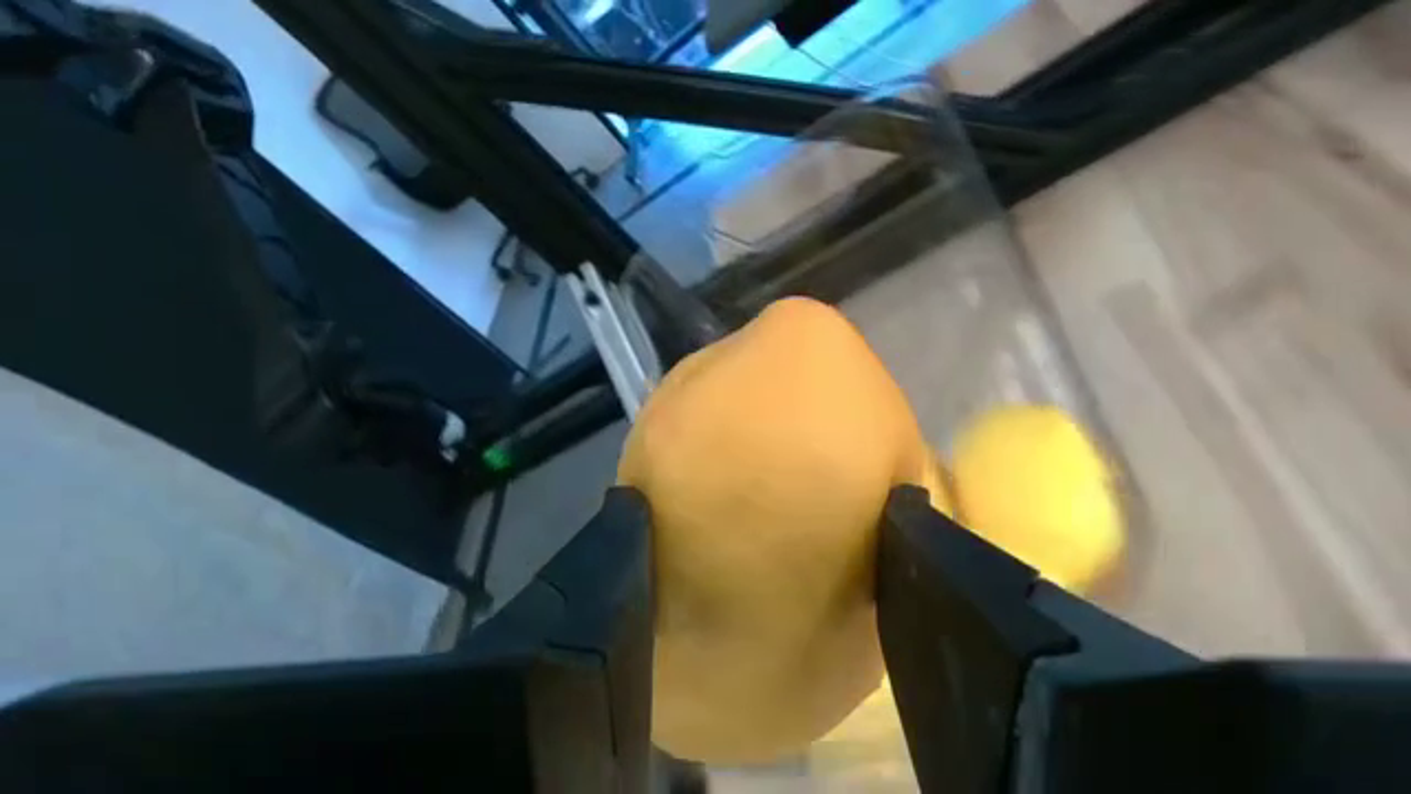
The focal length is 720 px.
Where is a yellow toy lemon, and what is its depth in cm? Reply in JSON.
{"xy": [1037, 488], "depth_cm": 22.7}
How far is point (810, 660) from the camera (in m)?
0.104
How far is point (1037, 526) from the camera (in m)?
0.225
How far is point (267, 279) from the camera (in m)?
0.509
